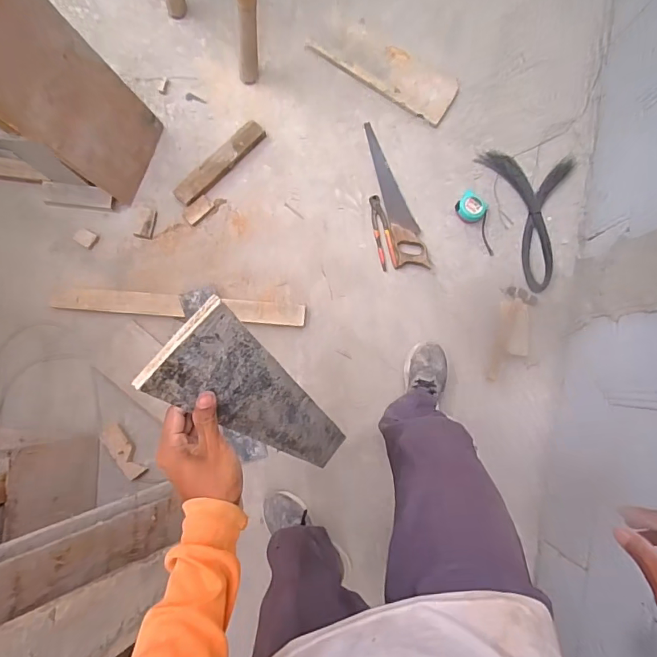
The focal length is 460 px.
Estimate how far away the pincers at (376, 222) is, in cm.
130.9
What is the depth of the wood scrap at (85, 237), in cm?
128.0
